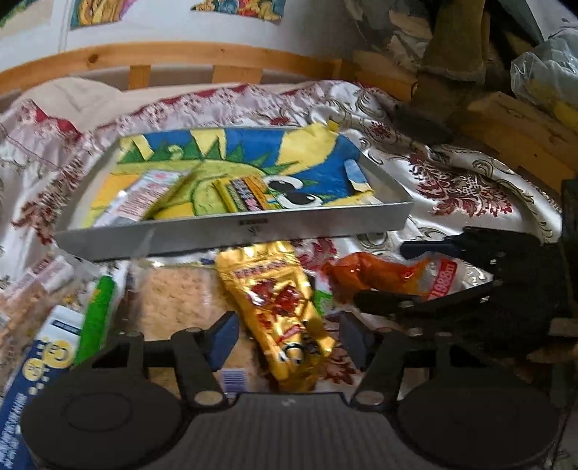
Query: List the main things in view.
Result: Grey tray, assorted packets, floral cloth, wooden rail, black gripper
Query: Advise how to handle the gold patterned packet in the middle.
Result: Grip it lightly by an edge
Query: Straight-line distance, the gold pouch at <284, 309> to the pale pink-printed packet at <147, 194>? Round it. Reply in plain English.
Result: My estimate is 21 centimeters.
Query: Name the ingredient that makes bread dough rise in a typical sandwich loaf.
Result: Yeast
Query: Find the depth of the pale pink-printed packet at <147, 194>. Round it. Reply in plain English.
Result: The pale pink-printed packet at <147, 194> sits about 27 centimeters away.
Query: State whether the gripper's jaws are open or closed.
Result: Open, with the jaws apart
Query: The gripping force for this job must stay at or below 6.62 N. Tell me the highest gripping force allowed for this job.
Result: The highest gripping force allowed is 6.62 N.
